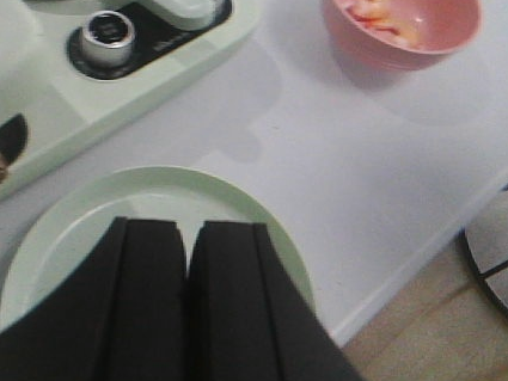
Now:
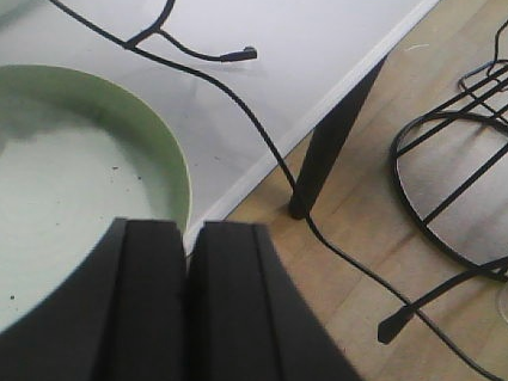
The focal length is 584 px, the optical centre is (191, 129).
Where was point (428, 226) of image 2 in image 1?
[488, 280]
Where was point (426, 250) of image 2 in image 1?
[481, 304]
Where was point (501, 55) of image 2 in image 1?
out of view
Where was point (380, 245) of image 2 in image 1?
[435, 291]
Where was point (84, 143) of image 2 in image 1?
hidden
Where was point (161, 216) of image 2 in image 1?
hidden
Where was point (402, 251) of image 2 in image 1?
[456, 301]
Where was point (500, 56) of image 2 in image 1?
out of view
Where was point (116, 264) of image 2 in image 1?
on the gripper
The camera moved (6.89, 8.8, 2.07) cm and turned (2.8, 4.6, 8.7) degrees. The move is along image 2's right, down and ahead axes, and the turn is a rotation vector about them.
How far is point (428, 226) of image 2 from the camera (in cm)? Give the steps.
In image 1: (488, 280)
Lens distortion: small
With the camera's turn undone = (488, 280) rotated by (-2.8, -4.6, -8.7) degrees = (455, 262)
Disparity in y = 262 − 226 = 36 px
Pixels from centre = 262 − 129 = 133 px
Depth = (focal length × move down − pixels from centre × move ahead) / disparity = (584 × 8.8 − 133 × 2.07) / 36 = (5139.2 − 275.31) / 36 = 4863.89 / 36 = 135.1 cm
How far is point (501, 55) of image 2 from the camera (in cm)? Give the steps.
In image 1: out of view, so can't triangulate
Estimated depth ≈ 181.4 cm
